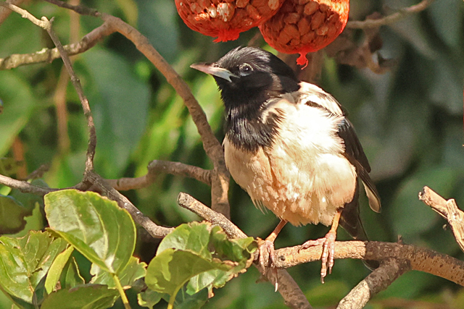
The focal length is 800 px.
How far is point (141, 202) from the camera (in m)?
0.603
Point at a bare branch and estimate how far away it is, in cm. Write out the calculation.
Pixel: (193, 109)
Endpoints: (110, 15), (229, 216)
Apparent size = sqrt((229 - 110)^2 + (216 - 15)^2) = 234 px
True size ≈ 14.3 cm
Distance from the camera = focal length * true size / apparent size = 800 * 14.3 / 234 = 48.9 cm
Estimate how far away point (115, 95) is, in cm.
54.9
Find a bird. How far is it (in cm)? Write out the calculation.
Pixel: (291, 148)
Endpoints: (232, 51), (360, 239)
Apparent size = sqrt((360 - 232)^2 + (239 - 51)^2) = 227 px
True size ≈ 13.7 cm
Distance from the camera = focal length * true size / apparent size = 800 * 13.7 / 227 = 48.3 cm
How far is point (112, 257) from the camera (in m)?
0.316
